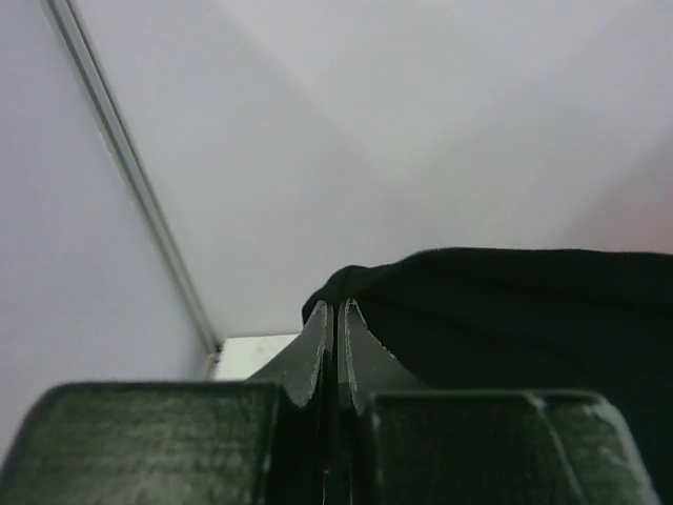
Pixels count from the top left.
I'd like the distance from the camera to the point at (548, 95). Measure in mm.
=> 605 millimetres
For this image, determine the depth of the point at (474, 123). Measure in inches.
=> 24.9 inches
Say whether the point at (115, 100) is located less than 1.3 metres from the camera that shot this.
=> Yes
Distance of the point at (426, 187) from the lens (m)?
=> 0.704 metres
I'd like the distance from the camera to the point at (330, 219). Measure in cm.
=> 74.7 centimetres
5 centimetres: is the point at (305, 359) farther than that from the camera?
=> Yes
